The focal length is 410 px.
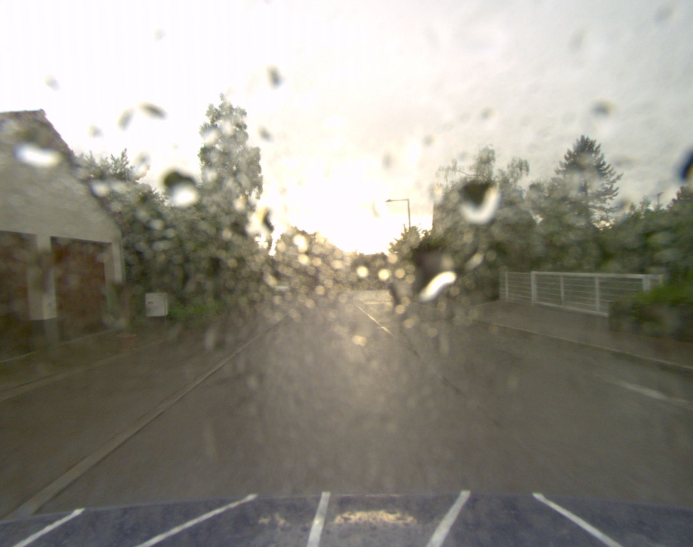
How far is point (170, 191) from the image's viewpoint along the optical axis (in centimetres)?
1822

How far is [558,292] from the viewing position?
15.4 m

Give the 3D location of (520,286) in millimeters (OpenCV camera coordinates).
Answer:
(7594, 586, 18497)

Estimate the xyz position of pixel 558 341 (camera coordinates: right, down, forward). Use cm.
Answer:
(520, 170, 1037)

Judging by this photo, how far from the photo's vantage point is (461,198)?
31.8m

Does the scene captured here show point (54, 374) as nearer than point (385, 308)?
Yes

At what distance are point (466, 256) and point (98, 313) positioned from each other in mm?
27588

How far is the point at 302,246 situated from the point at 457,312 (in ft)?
151

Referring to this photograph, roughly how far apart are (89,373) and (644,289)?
1347 cm

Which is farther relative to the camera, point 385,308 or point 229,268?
point 385,308

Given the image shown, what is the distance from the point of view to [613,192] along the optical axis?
1836 inches

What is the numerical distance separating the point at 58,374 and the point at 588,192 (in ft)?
176

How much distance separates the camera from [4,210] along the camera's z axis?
27.8ft

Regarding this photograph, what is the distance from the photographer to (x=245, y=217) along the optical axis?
31427 millimetres

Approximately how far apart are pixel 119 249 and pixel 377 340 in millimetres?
8908

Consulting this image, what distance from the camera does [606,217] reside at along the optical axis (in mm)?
46777

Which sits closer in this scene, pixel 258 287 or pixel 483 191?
pixel 258 287

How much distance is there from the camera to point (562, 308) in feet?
50.1

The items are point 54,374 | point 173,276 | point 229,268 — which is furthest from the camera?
point 229,268

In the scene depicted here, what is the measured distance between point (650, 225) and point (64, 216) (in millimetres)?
30652

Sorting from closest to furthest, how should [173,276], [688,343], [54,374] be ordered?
[54,374], [688,343], [173,276]

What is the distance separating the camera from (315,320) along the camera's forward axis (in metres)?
17.8

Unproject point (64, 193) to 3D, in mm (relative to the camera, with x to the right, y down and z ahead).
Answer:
(-7445, -2087, 10562)
